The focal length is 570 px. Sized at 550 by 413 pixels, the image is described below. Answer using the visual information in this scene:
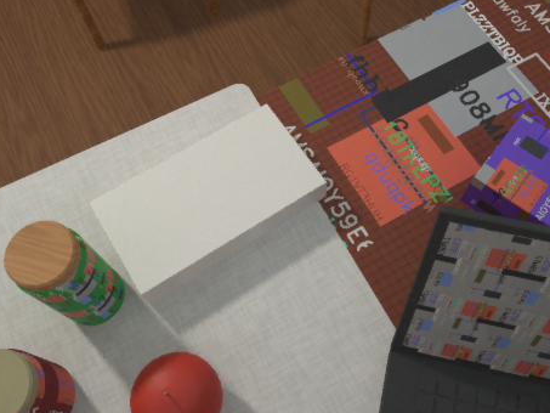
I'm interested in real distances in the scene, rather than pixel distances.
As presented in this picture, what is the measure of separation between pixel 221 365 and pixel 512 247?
0.306 m

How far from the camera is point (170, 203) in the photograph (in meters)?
0.608

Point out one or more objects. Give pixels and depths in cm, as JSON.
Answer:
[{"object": "jar", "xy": [12, 395], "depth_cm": 47.8}, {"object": "box", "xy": [208, 202], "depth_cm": 60.7}]

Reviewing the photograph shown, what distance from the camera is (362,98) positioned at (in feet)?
2.280

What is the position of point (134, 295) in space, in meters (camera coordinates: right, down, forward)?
(-0.148, 0.094, 0.608)

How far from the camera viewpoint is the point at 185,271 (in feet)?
1.918

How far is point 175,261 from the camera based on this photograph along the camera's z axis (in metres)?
0.582

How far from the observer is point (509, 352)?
0.516 metres

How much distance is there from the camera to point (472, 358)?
53.6cm

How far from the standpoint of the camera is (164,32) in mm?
1871

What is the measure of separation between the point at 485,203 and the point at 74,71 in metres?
1.546

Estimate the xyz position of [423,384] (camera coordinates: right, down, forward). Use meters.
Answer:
(0.143, 0.171, 0.545)

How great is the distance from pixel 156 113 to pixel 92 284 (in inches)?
50.78

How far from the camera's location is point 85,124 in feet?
5.712
